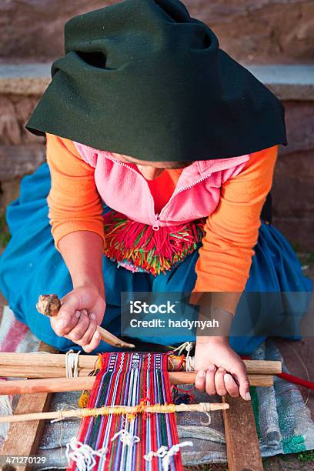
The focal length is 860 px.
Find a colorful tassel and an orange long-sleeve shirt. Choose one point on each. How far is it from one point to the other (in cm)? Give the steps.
Colorful tassel: pixel (149, 243), depth ≈ 198.1 cm
Orange long-sleeve shirt: pixel (220, 224), depth ≈ 187.2 cm
Offset across the image ≈ 16.1 cm
Depth offset = 198.1 - 187.2 = 10.9 cm
Distance = √(offset across the image² + depth offset²) = √(16.1² + 10.9²) = 19.4 cm
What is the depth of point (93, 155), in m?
1.818
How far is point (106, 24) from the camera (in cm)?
162.4
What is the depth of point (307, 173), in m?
2.570
